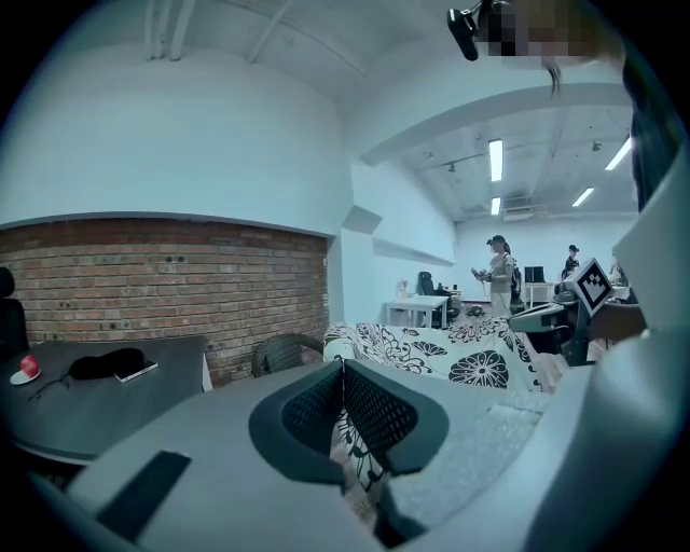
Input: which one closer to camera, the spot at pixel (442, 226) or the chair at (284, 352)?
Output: The chair at (284, 352)
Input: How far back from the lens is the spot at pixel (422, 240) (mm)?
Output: 2641 mm
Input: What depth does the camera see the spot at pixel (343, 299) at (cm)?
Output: 131.4 cm
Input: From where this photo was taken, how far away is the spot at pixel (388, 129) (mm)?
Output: 1064 mm
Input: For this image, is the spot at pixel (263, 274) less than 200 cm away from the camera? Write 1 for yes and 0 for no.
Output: 1
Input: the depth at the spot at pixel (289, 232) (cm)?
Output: 120.0 cm
